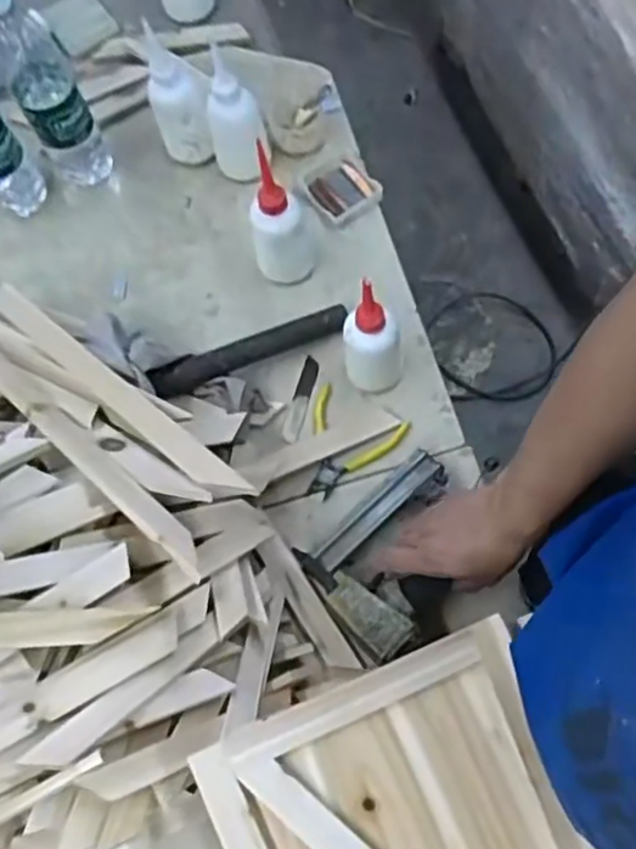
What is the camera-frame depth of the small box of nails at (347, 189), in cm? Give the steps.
Opposite edges: (314, 209), (367, 174)
Physical size across the view ~ 7.5 cm
Size in pixels = sqrt((367 - 314)**2 + (209 - 174)**2) = 64 px
Focal length ~ 730 px
Depth = focal length * physical size / size in pixels = 730 * 7.5 / 64 = 85.5 cm
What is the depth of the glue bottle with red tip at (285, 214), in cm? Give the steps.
Opposite edges: (262, 140), (284, 285)
Physical size across the view ~ 15.3 cm
Size in pixels = sqrt((284 - 262)**2 + (285 - 140)**2) = 147 px
Depth = focal length * physical size / size in pixels = 730 * 15.3 / 147 = 76.0 cm
